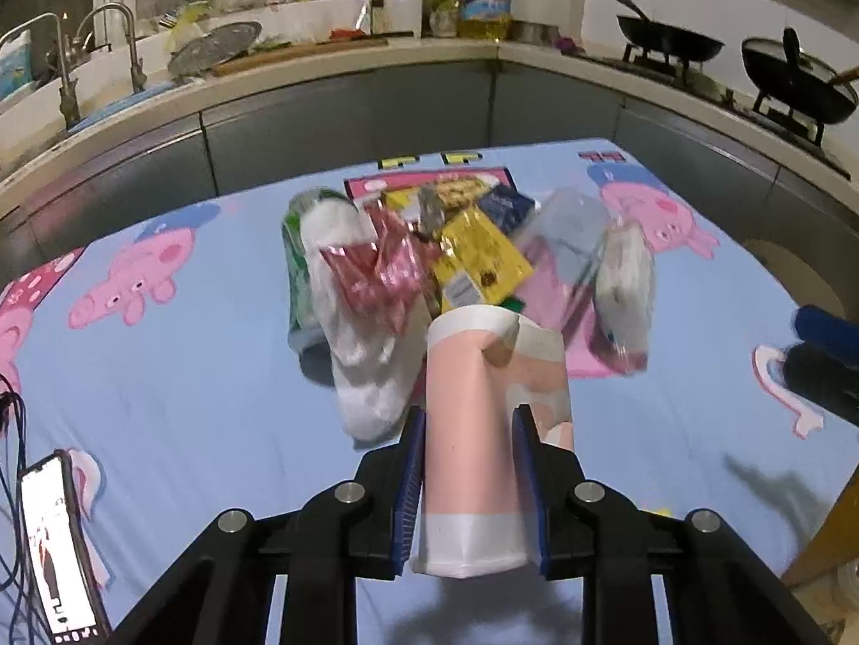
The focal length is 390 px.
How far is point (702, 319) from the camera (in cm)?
32.3
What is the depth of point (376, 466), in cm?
9.2
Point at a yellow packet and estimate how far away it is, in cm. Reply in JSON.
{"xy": [481, 265], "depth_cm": 25.7}
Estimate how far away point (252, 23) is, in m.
0.701
